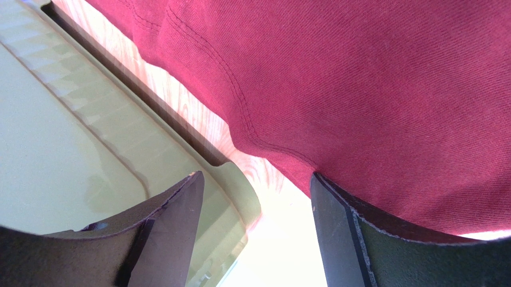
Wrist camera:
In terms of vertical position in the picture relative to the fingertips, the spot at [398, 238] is further down.
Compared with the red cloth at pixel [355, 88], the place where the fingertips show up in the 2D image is lower.
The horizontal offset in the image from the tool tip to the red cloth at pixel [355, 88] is 3.7 cm to the right.
